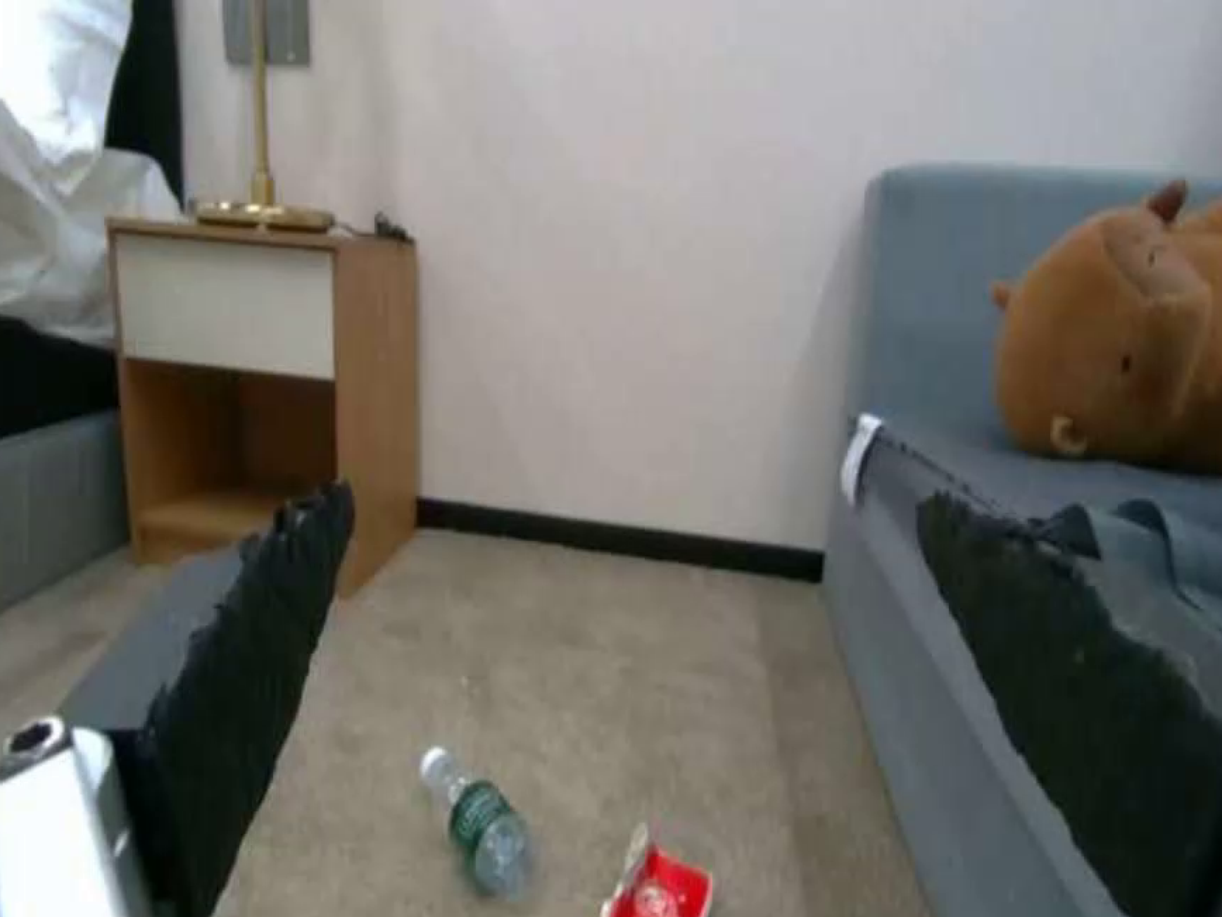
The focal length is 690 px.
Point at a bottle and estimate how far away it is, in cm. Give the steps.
Pixel: (482, 833)
Edges: (450, 752), (516, 890)
Span in pixels = √((516 − 450)² + (890 − 752)²) = 153 px
Real span ≈ 15.3 cm
Distance = focal length × real span / span in pixels = 690 × 15.3 / 153 = 69.0 cm
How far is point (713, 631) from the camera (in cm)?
114.8
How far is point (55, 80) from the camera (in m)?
1.133
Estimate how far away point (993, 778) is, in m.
0.507
